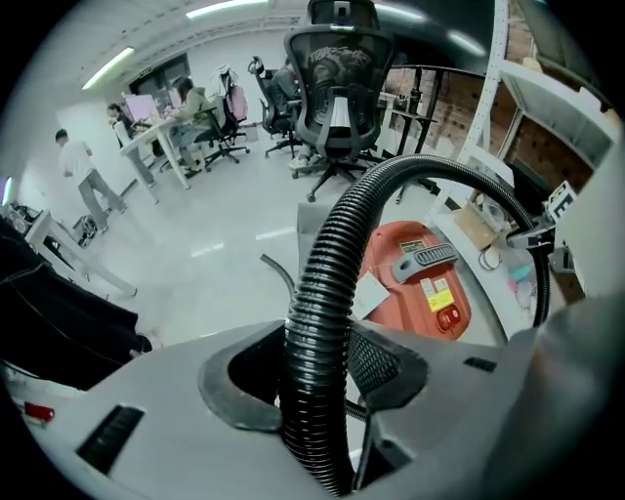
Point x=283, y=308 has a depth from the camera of 61 centimeters.
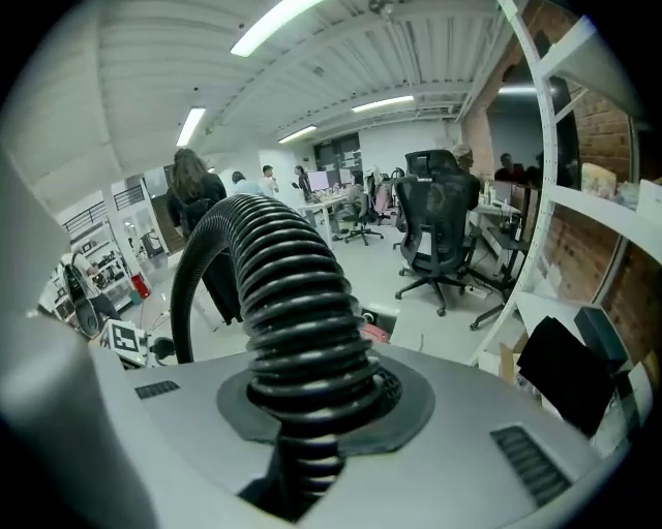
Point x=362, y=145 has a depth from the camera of 424 centimeters.
